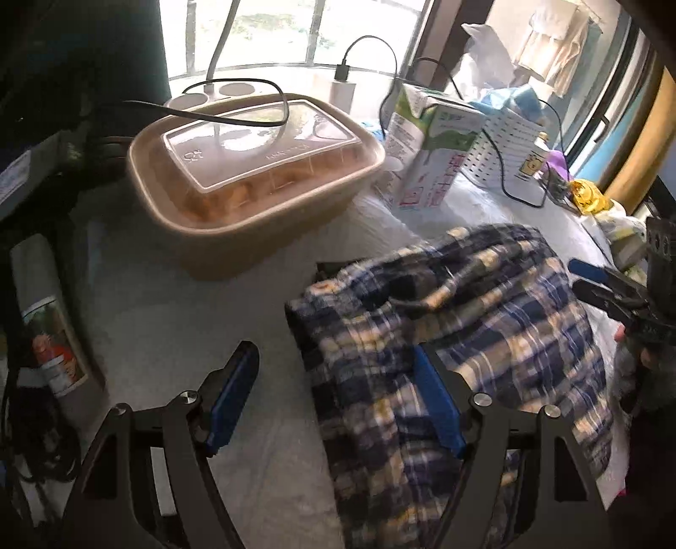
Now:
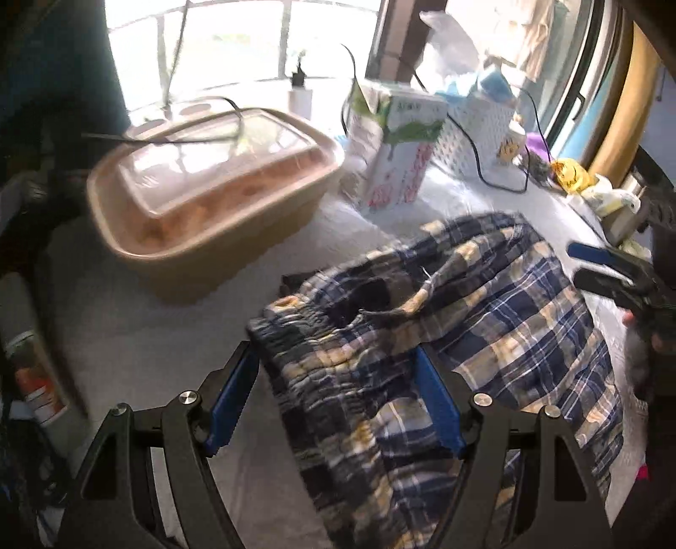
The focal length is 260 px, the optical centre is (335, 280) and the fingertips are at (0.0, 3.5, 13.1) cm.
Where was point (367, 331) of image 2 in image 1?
[394, 318]
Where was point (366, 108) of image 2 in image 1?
[409, 112]
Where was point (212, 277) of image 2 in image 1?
[247, 258]
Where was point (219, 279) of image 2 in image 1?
[254, 260]
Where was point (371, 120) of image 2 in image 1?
[413, 124]
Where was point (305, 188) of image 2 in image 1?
[347, 183]
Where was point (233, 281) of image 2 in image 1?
[264, 263]
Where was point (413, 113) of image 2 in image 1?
[453, 123]
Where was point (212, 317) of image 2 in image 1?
[243, 296]
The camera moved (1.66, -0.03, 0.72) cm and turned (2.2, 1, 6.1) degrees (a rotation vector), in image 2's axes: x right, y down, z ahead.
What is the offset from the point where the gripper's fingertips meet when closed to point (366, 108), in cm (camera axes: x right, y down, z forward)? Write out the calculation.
In image 1: (409, 112)
Lens distortion: too large to triangulate
Depth by eye ≈ 15.1 cm
Right of the camera ≈ 2.2 cm
Down from the camera ≈ -12.0 cm
From the fingertips = (right, down, depth) − fingertips = (2.2, -12.0, 15.1) − (0.0, 3.5, 13.1) = (2.2, -15.5, 2.0) cm
Between the fingers? no
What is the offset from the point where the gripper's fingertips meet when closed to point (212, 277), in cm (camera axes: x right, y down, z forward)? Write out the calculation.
In image 1: (247, 258)
Lens distortion: too large to triangulate
Depth by eye ≈ 13.6 cm
Right of the camera ≈ -7.0 cm
Down from the camera ≈ -0.1 cm
From the fingertips = (right, down, depth) − fingertips = (-7.0, -0.1, 13.6) − (0.0, 3.5, 13.1) = (-7.0, -3.6, 0.5) cm
Between the fingers? no
